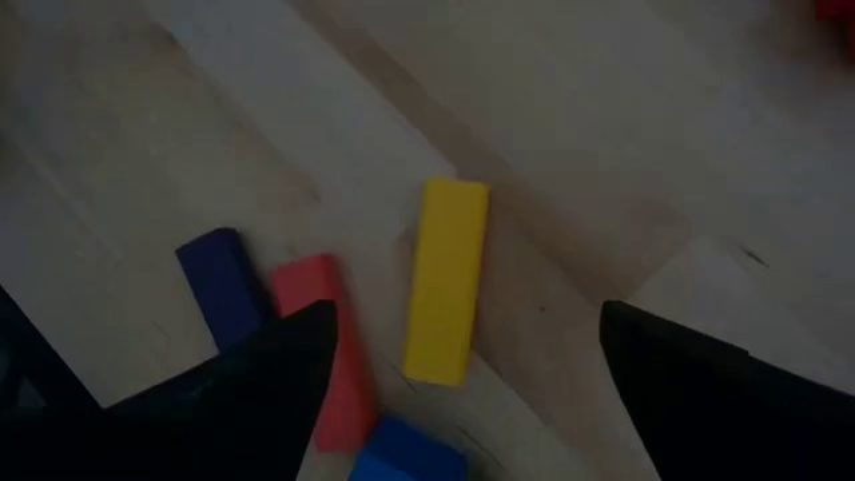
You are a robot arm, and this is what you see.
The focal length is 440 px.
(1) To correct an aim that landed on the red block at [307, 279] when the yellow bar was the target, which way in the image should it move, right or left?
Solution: right
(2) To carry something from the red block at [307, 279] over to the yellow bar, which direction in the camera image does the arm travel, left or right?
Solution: right
